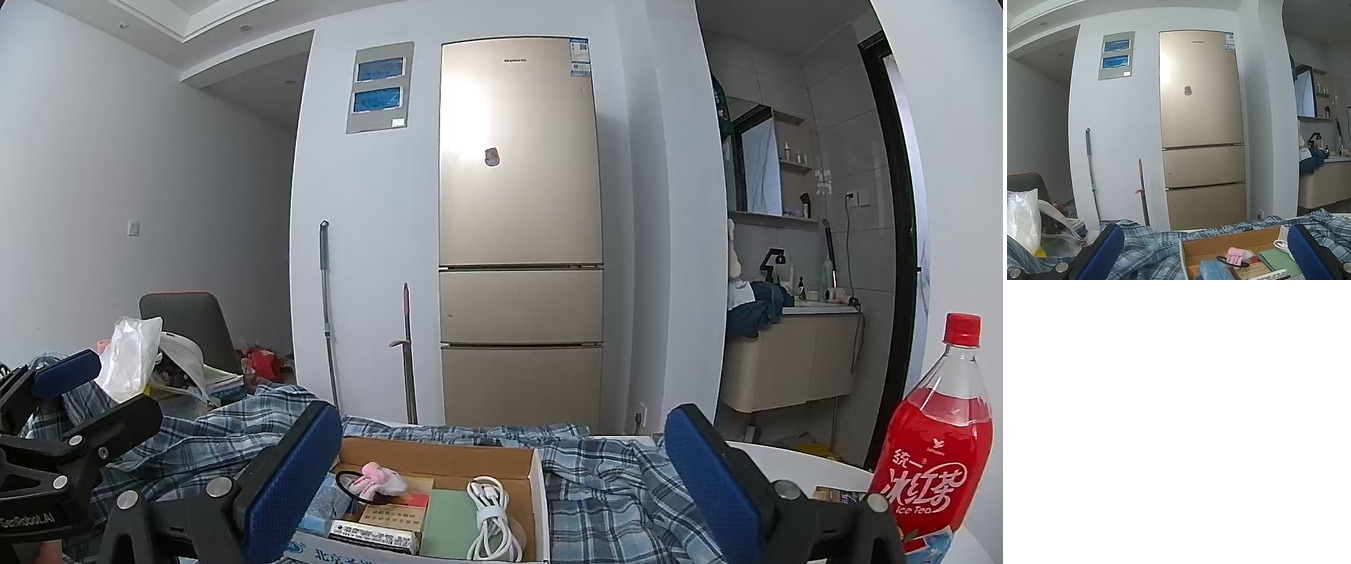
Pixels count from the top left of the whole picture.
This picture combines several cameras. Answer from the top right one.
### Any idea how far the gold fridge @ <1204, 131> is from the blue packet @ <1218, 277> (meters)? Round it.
1.02 m.

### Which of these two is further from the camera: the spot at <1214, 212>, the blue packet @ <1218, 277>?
The spot at <1214, 212>.

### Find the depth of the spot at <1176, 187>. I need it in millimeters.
1189 mm.

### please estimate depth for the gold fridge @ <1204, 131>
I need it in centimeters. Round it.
120 cm.

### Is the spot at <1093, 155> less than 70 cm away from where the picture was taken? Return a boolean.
False

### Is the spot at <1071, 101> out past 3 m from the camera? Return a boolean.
False

